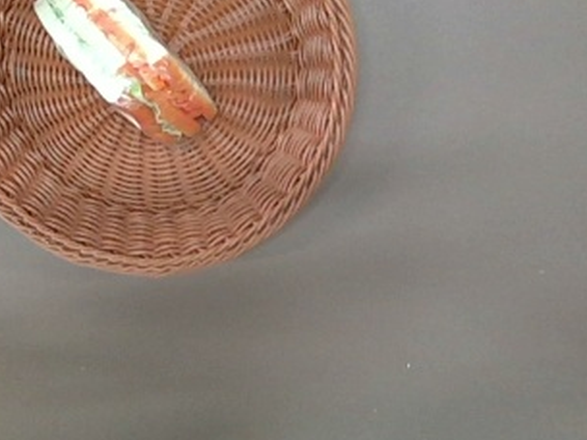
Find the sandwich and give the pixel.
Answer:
(122, 53)

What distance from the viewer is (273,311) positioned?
2.024ft

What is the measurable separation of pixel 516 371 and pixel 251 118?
30.7 centimetres

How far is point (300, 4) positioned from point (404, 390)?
0.33 m

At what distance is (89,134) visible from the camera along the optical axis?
56.3 centimetres

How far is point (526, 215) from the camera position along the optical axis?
60.2cm

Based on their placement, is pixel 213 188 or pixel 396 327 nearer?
pixel 213 188

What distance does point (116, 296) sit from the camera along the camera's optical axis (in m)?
0.61

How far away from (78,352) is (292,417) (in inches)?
7.48

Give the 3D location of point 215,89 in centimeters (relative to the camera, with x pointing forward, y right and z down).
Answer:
(55.9, -5.9, -9.8)

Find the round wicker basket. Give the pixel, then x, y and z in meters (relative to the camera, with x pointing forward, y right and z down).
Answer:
(24, 188), at (0.543, -0.199, -0.023)

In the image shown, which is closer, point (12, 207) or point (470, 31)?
point (12, 207)

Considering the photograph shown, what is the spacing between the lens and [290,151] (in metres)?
0.55

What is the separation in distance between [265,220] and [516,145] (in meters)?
0.21

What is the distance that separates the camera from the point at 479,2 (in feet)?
1.83

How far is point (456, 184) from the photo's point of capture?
1.948ft

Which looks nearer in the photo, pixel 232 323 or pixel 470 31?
pixel 470 31

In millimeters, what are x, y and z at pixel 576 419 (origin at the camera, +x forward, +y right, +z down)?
(650, 241, 171)

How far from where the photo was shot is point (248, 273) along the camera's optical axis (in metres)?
0.61
